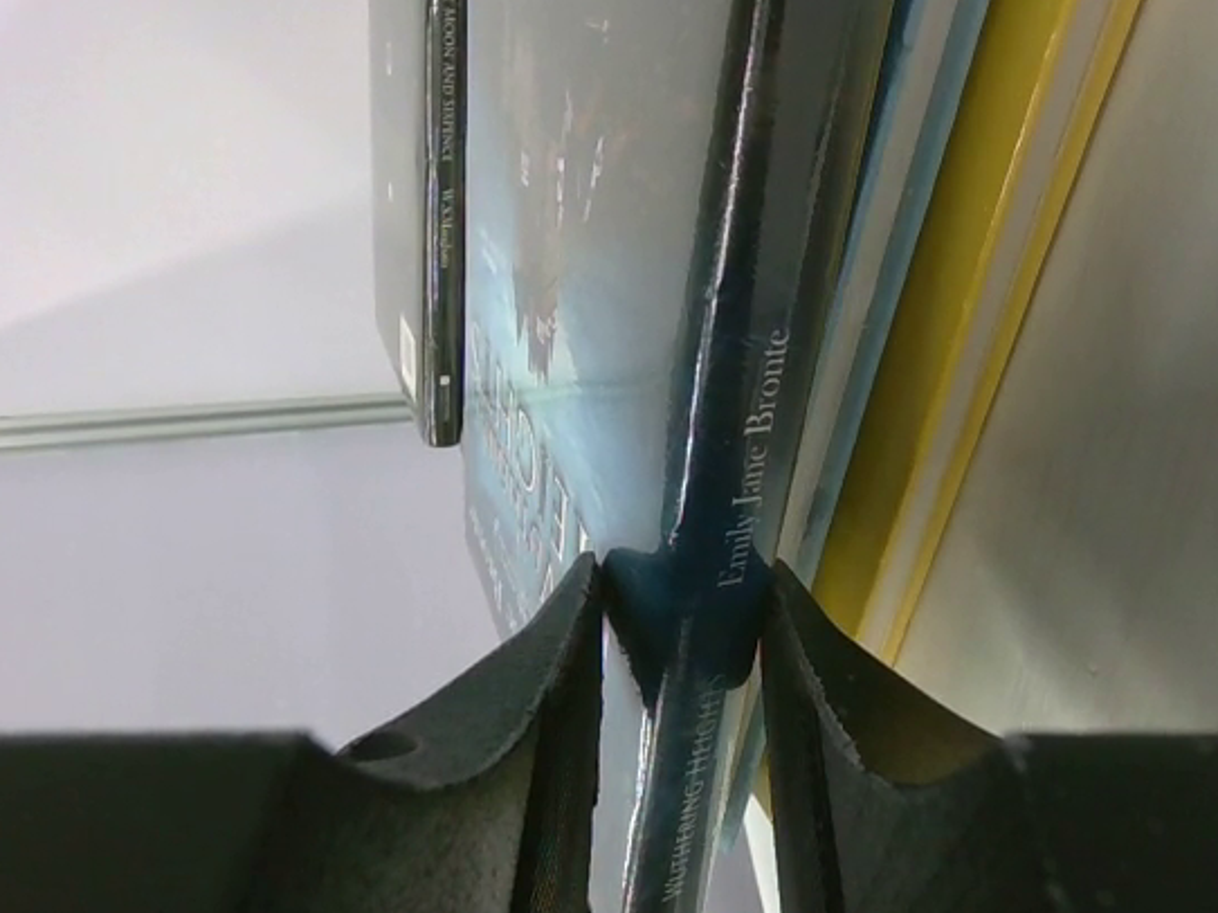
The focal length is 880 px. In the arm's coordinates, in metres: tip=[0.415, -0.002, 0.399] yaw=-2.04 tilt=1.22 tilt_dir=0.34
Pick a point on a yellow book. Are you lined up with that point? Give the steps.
Yellow book: pixel (992, 268)
Where the gripper would land if it went straight down: (868, 521)
Offset right in the image ≈ 0.040 m
Offset up in the image ≈ 0.046 m
Image right, in the arm's axes = (cos(yaw), sin(yaw)) = (cos(-2.04), sin(-2.04)) = (-0.452, -0.892)
Image up, in the arm's axes = (-sin(yaw), cos(yaw)) = (0.892, -0.452)
Move = offset right · image right + offset up · image up = 0.040 · (-0.452, -0.892) + 0.046 · (0.892, -0.452) = (0.023, -0.056) m
New position = tip + move = (0.415, -0.002) + (0.023, -0.056) = (0.438, -0.058) m
Length of the move = √(0.023² + (-0.056)²) = 0.061 m
Lined up (within 0.02 m)? 0.061 ≥ 0.02, so no
